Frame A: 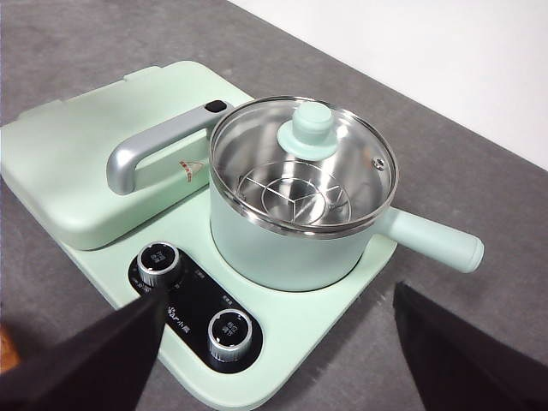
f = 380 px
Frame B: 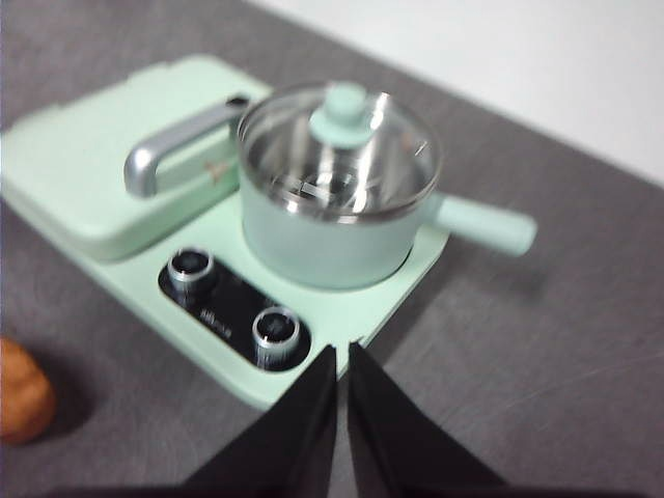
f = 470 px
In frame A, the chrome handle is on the left.
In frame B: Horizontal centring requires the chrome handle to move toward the right.
